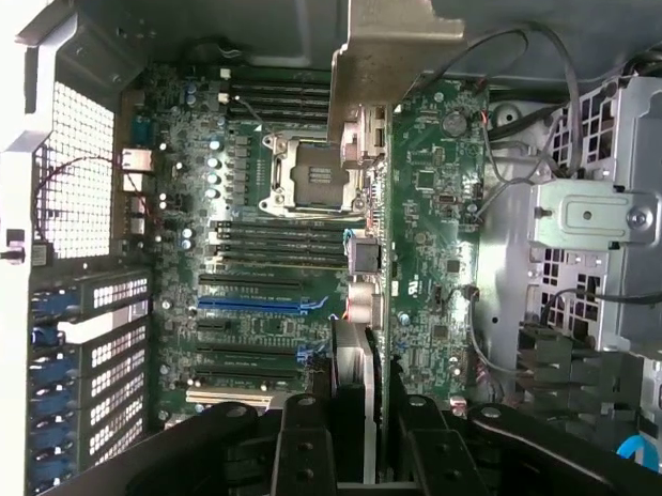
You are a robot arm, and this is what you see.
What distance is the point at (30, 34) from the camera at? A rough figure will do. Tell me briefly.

Roughly 224mm from the viewpoint.

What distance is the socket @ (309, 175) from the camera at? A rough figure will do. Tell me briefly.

362mm, roughly.

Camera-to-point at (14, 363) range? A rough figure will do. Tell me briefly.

220mm from the camera.

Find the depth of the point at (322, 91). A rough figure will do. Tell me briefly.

Roughly 361mm.

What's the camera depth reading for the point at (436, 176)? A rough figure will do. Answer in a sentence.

Its depth is about 365mm.

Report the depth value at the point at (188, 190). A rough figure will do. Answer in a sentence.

It's roughly 365mm from the lens.

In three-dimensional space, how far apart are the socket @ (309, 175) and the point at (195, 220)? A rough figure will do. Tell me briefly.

~107mm

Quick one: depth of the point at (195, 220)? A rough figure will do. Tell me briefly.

Somewhere near 366mm.

